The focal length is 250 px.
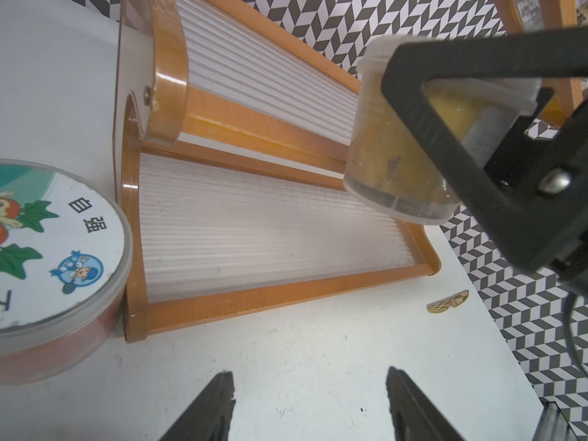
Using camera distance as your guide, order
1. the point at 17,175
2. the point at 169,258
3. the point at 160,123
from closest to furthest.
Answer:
the point at 160,123 < the point at 17,175 < the point at 169,258

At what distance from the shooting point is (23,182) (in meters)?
0.120

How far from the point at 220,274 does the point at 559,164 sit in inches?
9.33

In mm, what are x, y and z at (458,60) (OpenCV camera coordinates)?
(55, -50, 85)

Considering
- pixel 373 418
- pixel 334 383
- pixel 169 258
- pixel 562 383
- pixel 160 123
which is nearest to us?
pixel 373 418

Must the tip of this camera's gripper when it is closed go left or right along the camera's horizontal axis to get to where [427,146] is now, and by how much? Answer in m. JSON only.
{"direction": "right", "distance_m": 0.049}

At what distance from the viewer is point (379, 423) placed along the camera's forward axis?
0.202ft

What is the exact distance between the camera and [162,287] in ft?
0.676

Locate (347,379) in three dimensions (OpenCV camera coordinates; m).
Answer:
(0.060, 0.166, 0.266)

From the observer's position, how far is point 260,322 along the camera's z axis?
244 millimetres

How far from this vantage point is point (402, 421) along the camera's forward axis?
0.246 feet

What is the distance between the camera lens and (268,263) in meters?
0.283

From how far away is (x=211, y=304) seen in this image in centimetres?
20.1

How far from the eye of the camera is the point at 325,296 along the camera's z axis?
0.921 feet

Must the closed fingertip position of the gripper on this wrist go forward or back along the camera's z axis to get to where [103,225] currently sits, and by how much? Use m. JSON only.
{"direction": "forward", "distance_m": 0.040}

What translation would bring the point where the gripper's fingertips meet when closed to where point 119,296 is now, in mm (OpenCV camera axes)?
(-97, -16, 43)

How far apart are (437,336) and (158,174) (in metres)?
0.472

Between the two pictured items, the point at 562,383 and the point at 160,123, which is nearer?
the point at 160,123

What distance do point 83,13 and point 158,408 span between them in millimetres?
458

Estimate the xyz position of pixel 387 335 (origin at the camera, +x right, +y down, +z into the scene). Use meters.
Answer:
(0.131, 0.151, 0.338)

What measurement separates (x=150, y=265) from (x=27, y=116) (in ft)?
0.559

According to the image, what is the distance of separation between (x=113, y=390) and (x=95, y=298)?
0.298 feet

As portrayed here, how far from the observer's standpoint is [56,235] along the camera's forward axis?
118 millimetres

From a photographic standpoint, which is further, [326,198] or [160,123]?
[326,198]

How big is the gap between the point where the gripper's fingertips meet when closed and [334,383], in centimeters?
19.8

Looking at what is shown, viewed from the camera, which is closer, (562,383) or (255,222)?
(255,222)

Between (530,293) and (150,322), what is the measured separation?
777 millimetres
